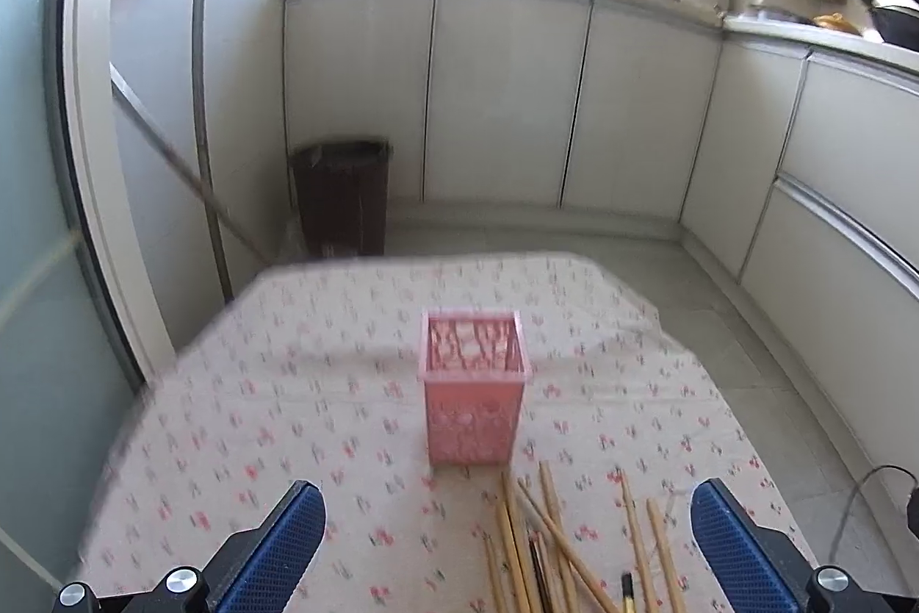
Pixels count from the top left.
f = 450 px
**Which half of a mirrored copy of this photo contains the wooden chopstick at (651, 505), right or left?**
Left

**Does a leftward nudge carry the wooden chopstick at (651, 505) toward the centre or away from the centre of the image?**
Toward the centre

